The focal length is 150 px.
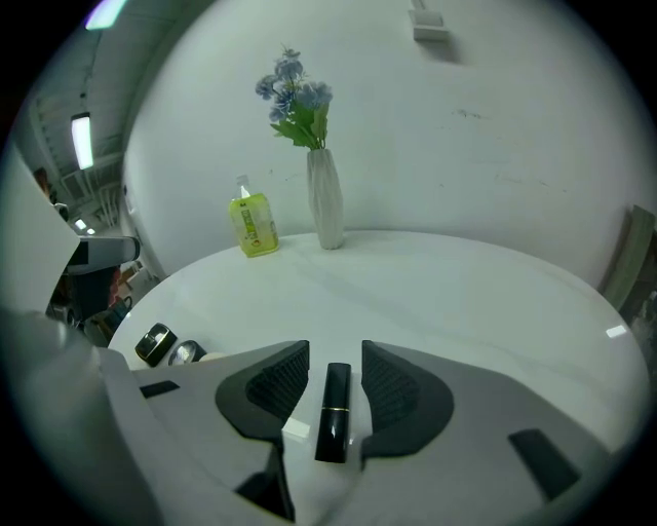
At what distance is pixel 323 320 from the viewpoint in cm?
19.1

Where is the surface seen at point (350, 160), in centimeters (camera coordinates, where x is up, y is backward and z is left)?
(28.8, -37.7, -4.4)

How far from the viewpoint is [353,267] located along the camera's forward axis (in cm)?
28.7

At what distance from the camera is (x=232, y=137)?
429mm

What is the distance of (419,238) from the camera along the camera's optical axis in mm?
361

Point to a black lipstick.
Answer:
(333, 410)

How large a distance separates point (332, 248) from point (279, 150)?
0.372 m

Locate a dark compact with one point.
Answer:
[157, 344]

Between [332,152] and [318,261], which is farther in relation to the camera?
[332,152]

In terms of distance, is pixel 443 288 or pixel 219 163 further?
pixel 219 163

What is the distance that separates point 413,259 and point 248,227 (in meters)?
0.377

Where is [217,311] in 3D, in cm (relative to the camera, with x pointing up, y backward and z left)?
(-7.5, -21.9, 19.4)

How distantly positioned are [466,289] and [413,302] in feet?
0.315

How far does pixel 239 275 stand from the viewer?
12.34 inches

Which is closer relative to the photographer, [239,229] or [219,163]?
[239,229]

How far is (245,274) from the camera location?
1.031 feet

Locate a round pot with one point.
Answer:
[185,353]

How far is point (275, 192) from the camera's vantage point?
1.631 ft

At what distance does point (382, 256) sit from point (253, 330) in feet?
0.855

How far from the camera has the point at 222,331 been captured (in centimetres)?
18.4
